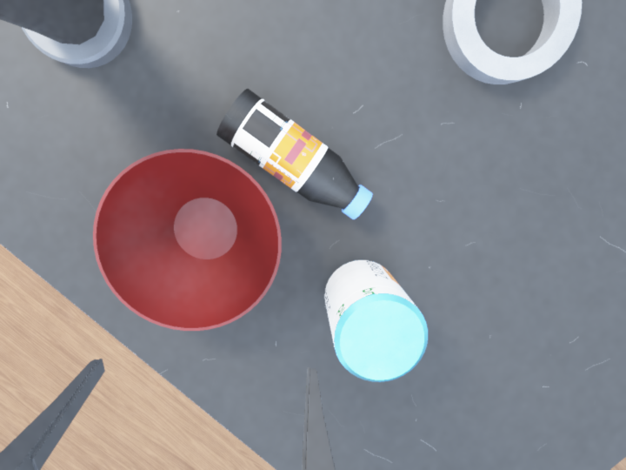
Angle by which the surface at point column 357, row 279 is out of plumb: 0 deg
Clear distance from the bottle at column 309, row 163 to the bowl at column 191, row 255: 0.9 inches
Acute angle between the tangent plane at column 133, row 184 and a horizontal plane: 63 deg
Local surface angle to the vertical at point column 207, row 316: 24 deg
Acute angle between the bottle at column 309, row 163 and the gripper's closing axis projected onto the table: 34 deg
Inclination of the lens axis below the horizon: 79 deg
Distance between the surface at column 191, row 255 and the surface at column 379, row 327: 7.8 inches
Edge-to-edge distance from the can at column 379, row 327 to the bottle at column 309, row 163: 1.8 inches
